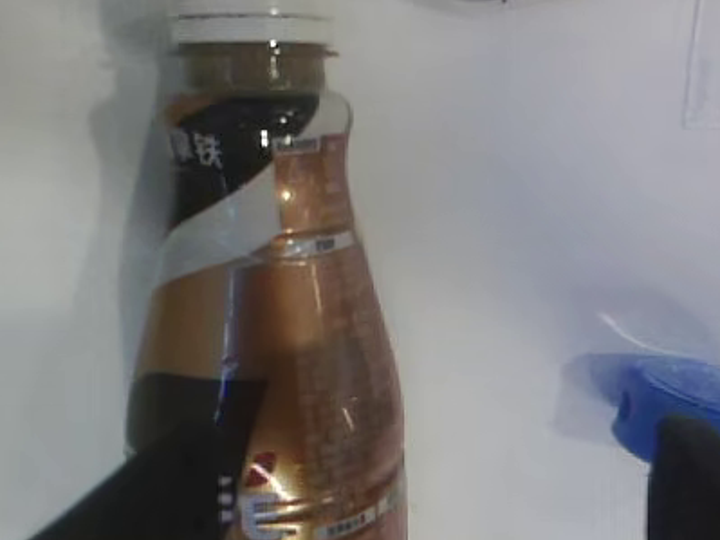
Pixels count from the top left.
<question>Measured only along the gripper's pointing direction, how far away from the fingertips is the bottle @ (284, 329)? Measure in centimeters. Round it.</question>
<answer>5</answer>
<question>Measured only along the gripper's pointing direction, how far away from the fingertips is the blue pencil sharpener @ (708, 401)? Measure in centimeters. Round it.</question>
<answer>8</answer>
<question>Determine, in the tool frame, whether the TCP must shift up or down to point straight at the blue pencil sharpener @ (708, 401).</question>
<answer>down</answer>
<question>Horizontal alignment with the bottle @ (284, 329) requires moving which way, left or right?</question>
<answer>left</answer>
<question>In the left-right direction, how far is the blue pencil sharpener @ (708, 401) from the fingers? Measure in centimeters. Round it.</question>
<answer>right by 6</answer>
